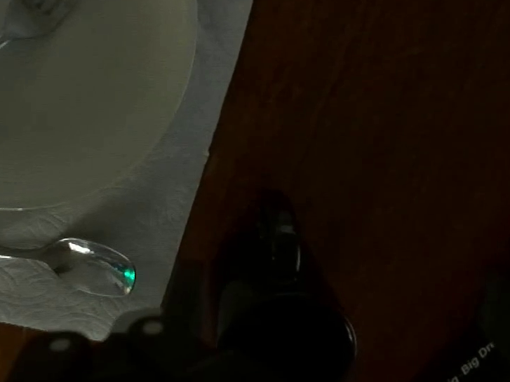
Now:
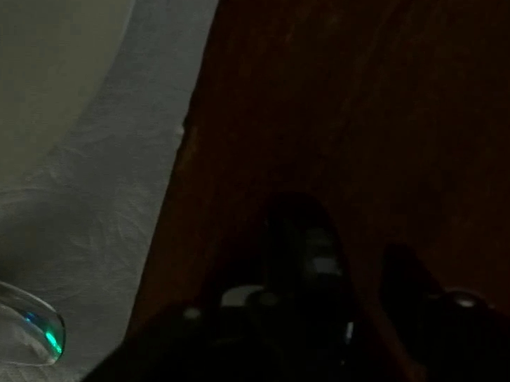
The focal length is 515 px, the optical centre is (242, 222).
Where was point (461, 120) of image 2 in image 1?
[377, 148]
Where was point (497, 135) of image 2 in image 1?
[400, 158]
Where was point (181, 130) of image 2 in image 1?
[207, 153]
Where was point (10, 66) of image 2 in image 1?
[115, 119]
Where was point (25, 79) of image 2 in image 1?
[123, 126]
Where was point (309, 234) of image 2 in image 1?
[280, 213]
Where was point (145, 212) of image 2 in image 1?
[184, 202]
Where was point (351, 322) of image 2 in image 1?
[300, 258]
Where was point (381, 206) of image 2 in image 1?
[330, 201]
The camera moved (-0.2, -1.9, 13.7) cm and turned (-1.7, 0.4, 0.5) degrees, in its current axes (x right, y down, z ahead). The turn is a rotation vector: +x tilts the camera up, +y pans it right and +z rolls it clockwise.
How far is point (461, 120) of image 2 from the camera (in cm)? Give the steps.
Match in image 1: (377, 148)
Lens distortion: small
With the camera's turn undone = (377, 148) rotated by (1.7, -0.4, -0.5) degrees = (373, 131)
Disparity in x = 373 - 461 = -88 px
Pixels from centre = 373 - 242 = 131 px
Depth = (focal length × move right - pixels from centre × move ahead) / disparity = (515 × (-0.2) - 131 × 13.7) / (-88) = (-103 - 1794.7) / (-88) = -1897.7 / (-88) = 21.6 cm
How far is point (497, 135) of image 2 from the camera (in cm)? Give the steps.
Match in image 1: (400, 158)
Lens distortion: small
With the camera's turn undone = (400, 158) rotated by (1.7, -0.4, -0.5) degrees = (396, 141)
Disparity in x = 396 - 497 = -101 px
Pixels from centre = 396 - 242 = 154 px
Depth = (focal length × move right - pixels from centre × move ahead) / disparity = (515 × (-0.2) - 154 × 13.7) / (-101) = (-103 - 2109.8) / (-101) = -2212.8 / (-101) = 21.9 cm
